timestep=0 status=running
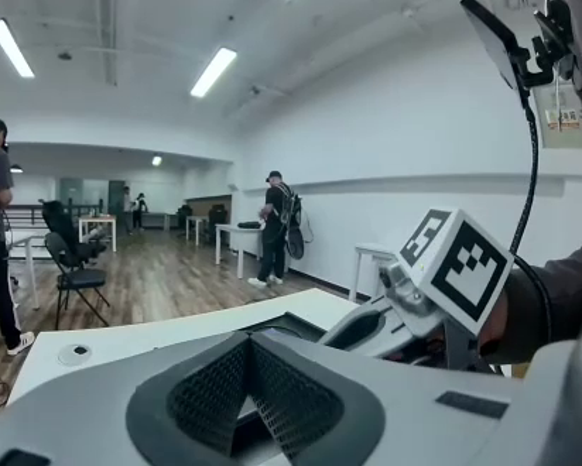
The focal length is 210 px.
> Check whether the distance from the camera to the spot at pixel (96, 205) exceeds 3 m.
yes
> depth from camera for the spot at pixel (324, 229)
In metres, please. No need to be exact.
3.1 m
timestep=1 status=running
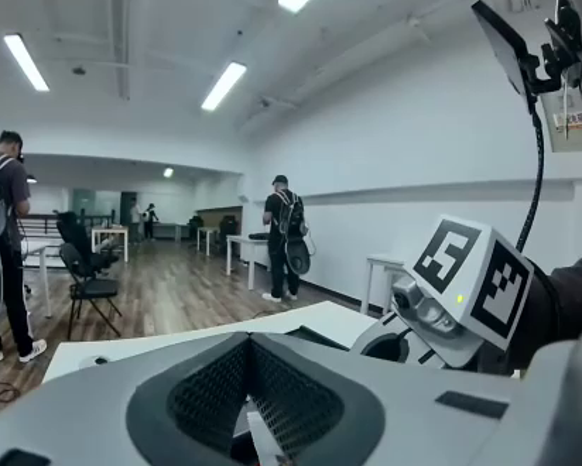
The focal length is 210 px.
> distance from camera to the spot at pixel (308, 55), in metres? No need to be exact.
2.4 m
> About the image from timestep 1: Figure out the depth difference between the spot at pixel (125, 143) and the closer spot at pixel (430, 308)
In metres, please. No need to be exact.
2.8 m
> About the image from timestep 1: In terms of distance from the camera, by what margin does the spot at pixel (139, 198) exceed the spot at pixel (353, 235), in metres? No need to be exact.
1.8 m
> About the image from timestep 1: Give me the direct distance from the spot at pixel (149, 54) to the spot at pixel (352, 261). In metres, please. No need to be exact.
4.1 m
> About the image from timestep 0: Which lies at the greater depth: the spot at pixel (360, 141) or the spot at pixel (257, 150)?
the spot at pixel (257, 150)
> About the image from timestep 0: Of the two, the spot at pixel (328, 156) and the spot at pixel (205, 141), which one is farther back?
the spot at pixel (205, 141)
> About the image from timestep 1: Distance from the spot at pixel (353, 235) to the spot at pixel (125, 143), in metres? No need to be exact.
4.2 m
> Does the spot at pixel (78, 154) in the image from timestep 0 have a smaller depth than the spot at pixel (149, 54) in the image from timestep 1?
no
